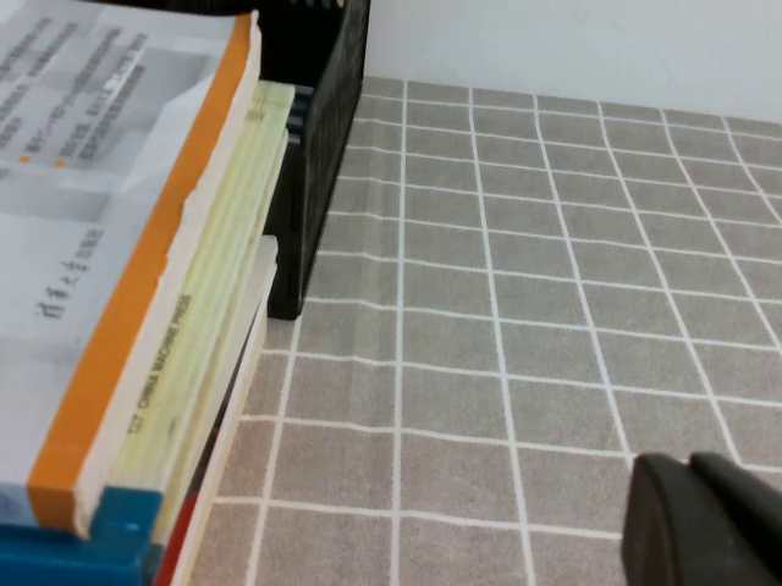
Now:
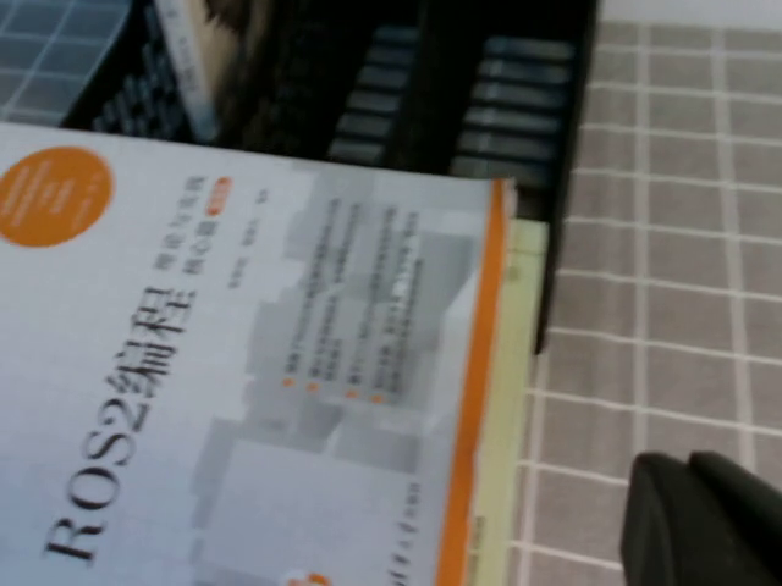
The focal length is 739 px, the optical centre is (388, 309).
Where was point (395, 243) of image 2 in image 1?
[114, 53]
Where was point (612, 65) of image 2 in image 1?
[376, 107]
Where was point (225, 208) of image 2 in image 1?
out of view
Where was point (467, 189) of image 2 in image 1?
[210, 23]
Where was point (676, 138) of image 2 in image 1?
[432, 163]
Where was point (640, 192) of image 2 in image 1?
[400, 197]
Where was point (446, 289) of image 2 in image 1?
[170, 89]
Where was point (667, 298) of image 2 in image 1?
[426, 277]
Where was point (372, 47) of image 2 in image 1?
hidden
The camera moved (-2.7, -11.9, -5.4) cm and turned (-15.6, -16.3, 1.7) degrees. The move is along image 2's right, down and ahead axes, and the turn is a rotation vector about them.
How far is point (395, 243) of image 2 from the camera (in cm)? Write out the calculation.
In image 1: (114, 53)
Lens distortion: small
With the camera's turn undone = (114, 53) rotated by (15.6, 16.3, -1.7) degrees = (305, -169)
Shift in y = -169 - 243 = -412 px
Pixels from centre = -169 - 309 = -478 px
Depth = (focal length * move down - pixels from centre * move ahead) / shift = (739 * (-11.9) - (-478) * (-5.4)) / (-412) = (-8794.1 - 2581.2) / (-412) = -11375.3 / (-412) = 27.6 cm
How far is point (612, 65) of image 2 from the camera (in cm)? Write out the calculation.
In image 1: (376, 107)
Lens distortion: small
With the camera's turn undone = (376, 107) rotated by (15.6, 16.3, -1.7) degrees = (594, -151)
Shift in y = -151 - 65 = -216 px
Pixels from centre = -151 - 309 = -460 px
Depth = (focal length * move down - pixels from centre * move ahead) / shift = (739 * (-11.9) - (-460) * (-5.4)) / (-216) = (-8794.1 - 2484) / (-216) = -11278.1 / (-216) = 52.2 cm
